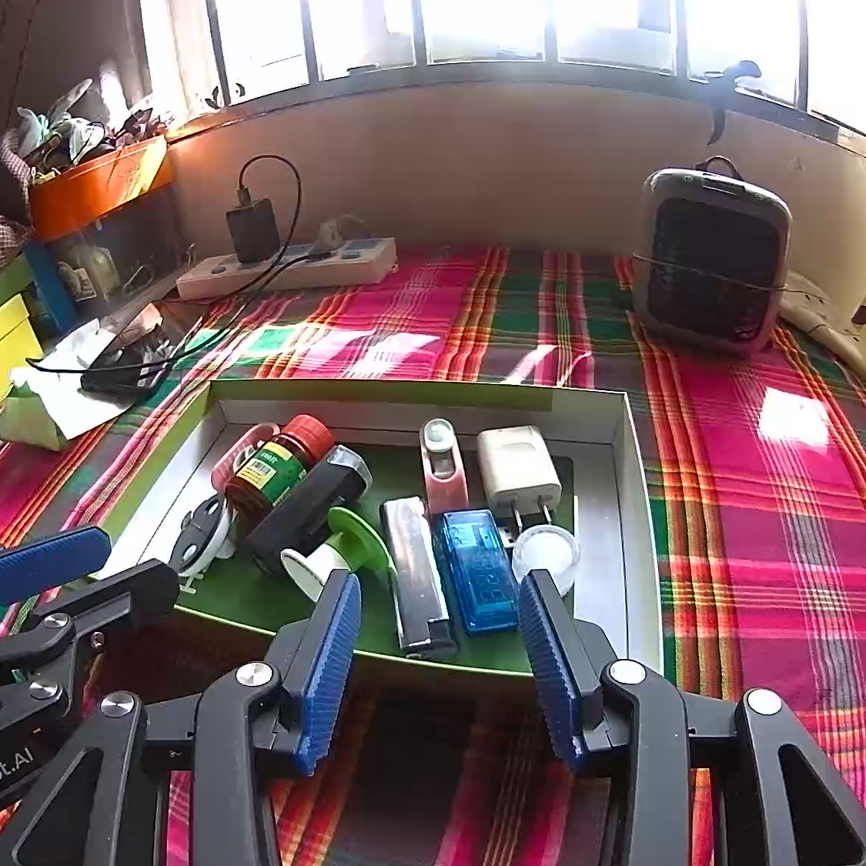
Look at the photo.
Query: Check whether the blue USB tester at (481, 568) measures more than 0.054 metres from side to side. Reply YES or NO.
Result: NO
Query: How far from the camera would you say the white charger at (516, 468) is, in m? Leave out the unit.
Result: 0.21
Query: Pick the farther one: the small grey heater at (712, 260) or the blue USB tester at (481, 568).
Result: small grey heater
Query: For this photo, is the green-rimmed shallow box at (639, 533) or the red-capped bottle at (277, 468) closer to the camera?
Result: green-rimmed shallow box
